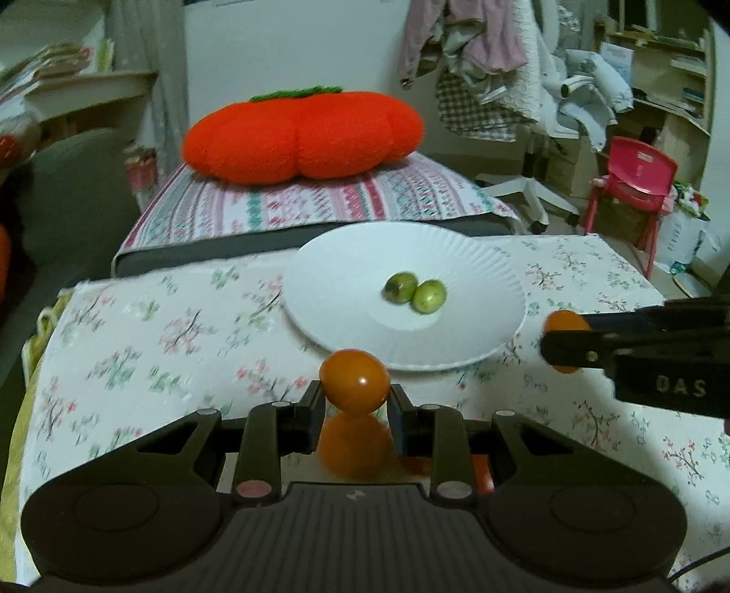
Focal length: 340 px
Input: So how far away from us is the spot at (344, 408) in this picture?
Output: Somewhere near 14.7cm.
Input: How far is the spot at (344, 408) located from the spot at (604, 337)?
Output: Just about 12.2cm.
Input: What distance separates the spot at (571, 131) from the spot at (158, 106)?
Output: My estimate is 183.8cm.
